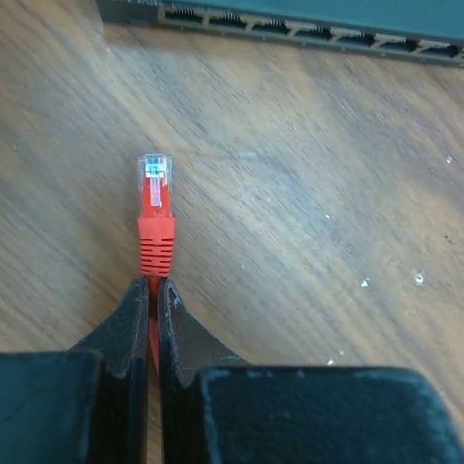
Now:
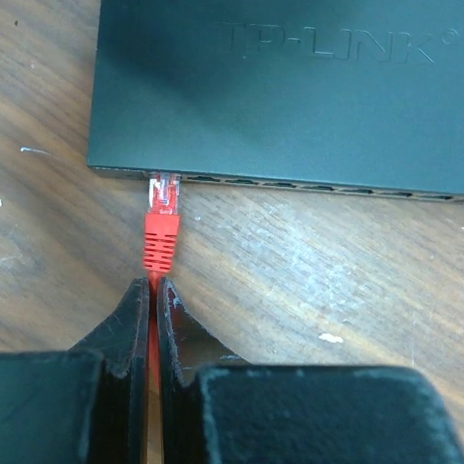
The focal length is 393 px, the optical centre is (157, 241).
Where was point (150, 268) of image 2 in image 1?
moved
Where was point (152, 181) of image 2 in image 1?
moved
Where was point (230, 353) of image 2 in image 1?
on the gripper
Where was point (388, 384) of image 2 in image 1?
on the gripper
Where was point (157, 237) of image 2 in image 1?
moved
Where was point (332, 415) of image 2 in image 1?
on the gripper
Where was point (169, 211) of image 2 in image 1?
moved
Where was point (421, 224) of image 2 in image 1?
out of view
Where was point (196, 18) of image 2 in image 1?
out of view
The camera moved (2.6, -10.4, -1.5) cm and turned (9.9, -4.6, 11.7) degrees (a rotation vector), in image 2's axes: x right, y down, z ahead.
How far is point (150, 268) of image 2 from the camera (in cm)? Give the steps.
In image 1: it moved, so can't triangulate
Depth ≈ 14.7 cm
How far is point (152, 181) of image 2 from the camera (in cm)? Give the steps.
In image 1: it moved, so can't triangulate
Depth ≈ 14.9 cm
